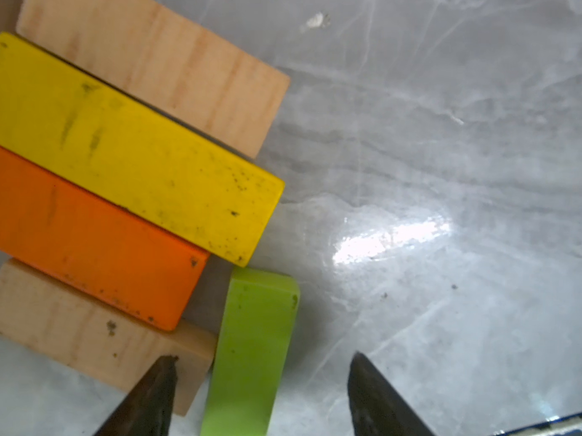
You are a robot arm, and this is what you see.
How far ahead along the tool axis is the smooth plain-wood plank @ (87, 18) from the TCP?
1.2 inches
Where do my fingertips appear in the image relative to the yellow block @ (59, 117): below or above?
below
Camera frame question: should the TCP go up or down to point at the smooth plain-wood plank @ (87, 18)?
up
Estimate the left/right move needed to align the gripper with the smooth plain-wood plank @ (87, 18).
left by 1.9 inches
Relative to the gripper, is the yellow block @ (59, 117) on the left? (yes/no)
yes
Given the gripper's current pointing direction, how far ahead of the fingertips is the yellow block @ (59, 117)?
0.9 inches
